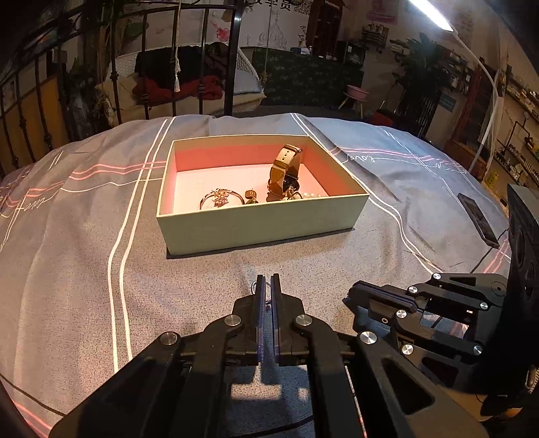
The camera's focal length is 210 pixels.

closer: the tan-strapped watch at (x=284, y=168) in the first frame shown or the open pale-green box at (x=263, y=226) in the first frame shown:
The open pale-green box.
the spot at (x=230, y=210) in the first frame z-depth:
15.4 cm.
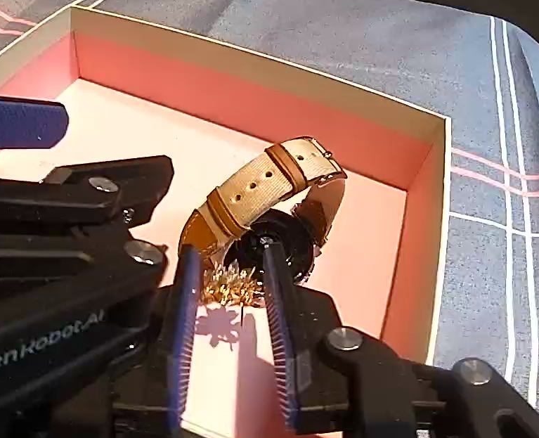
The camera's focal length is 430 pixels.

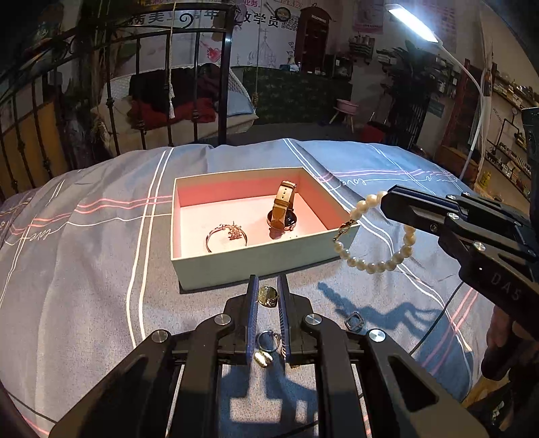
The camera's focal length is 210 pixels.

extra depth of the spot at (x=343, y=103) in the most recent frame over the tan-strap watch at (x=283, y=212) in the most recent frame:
214.8 cm.
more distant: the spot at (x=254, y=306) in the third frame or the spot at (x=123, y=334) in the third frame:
The spot at (x=123, y=334) in the third frame.
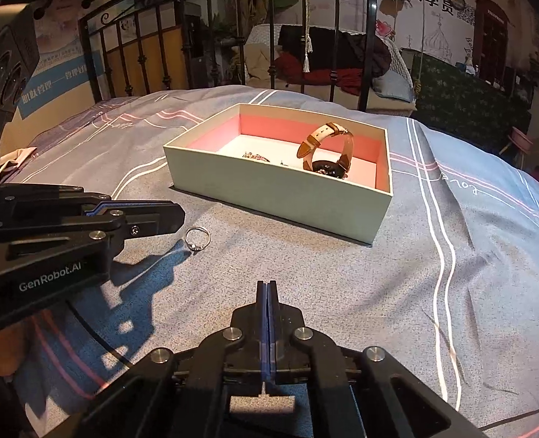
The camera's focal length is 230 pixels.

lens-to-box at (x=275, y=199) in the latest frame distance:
18.0 cm.
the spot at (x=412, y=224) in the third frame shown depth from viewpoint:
10.1 cm.
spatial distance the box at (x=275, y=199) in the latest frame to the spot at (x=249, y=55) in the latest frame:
152.4 cm.
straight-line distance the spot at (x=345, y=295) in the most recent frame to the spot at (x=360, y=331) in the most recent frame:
2.6 cm.
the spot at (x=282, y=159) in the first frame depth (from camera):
21.9 cm.
